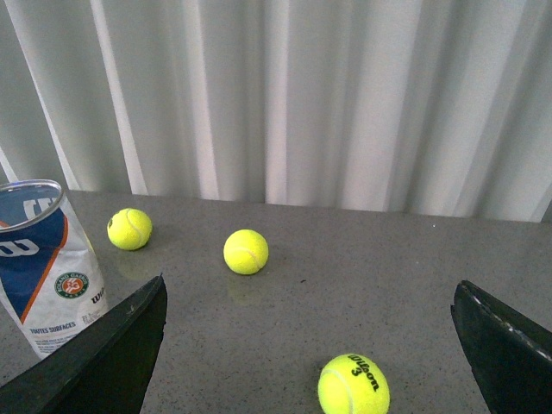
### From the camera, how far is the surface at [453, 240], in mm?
619 mm.

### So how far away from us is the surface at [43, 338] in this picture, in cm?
33.0 cm.

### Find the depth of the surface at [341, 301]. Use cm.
48.2 cm.

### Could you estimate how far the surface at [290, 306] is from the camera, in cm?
47.2 cm.

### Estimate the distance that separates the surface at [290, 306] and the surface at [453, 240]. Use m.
0.344 m.

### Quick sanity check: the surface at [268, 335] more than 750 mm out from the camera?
No.

